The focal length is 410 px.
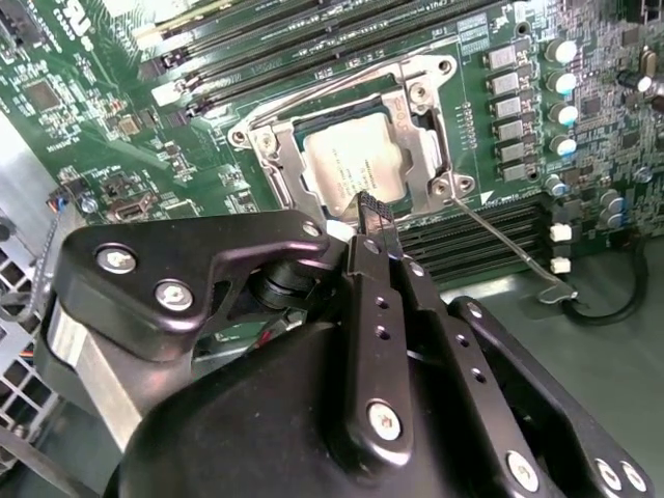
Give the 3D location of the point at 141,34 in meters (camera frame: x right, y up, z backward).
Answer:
(-0.068, 0.076, -0.146)

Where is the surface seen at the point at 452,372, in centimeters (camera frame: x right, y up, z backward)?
(2.5, -2.6, -8.3)

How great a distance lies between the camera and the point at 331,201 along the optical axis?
195 mm

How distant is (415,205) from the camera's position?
0.189m

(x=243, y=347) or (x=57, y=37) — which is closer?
(x=57, y=37)

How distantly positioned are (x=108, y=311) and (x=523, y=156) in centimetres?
18.3

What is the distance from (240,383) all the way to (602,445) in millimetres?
77

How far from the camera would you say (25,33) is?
0.164 metres

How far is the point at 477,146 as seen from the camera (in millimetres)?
187

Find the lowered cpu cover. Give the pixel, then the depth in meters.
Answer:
[427,140], 0.172 meters

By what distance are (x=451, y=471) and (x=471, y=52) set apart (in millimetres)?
156

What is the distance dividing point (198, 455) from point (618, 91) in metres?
0.207

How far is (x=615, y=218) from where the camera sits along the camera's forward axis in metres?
0.198

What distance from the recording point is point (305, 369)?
7.6 cm

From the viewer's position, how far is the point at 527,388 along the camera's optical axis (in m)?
0.099

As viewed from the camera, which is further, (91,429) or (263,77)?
(91,429)

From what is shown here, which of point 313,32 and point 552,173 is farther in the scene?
point 552,173

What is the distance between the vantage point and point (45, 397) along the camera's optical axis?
0.231m
